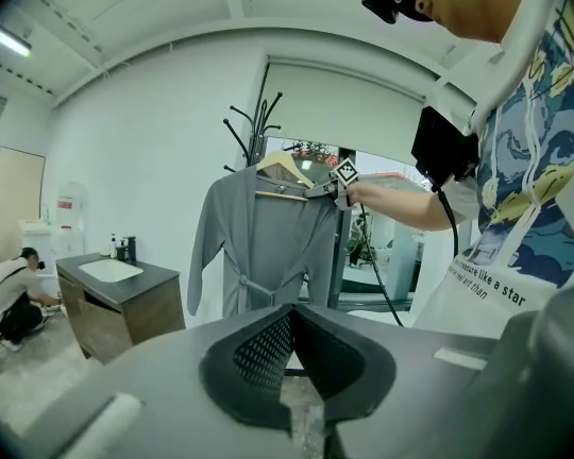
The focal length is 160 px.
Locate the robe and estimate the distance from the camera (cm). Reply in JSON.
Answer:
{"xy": [263, 244], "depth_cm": 56.4}

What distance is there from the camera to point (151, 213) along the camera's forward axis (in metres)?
0.936

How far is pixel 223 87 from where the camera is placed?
894 millimetres

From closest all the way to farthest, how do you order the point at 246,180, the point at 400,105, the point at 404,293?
the point at 246,180, the point at 400,105, the point at 404,293

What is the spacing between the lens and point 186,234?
939 millimetres

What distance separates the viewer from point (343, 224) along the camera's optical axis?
44.93 inches

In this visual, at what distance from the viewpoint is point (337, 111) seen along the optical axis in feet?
3.477

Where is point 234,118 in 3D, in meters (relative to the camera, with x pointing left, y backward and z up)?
(0.349, -0.906, 0.727)

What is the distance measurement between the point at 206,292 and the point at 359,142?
1520 mm

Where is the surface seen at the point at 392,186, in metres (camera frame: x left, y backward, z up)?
(-0.891, -1.180, 0.366)

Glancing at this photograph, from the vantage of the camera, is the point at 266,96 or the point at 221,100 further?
the point at 266,96

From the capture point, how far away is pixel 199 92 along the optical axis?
89.7 cm

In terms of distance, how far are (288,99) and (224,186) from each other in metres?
1.052

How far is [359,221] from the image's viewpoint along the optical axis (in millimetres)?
1222

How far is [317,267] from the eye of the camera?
56.2cm

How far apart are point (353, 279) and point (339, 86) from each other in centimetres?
167.0

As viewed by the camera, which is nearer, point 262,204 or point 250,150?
point 262,204

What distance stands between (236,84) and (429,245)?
6.413ft
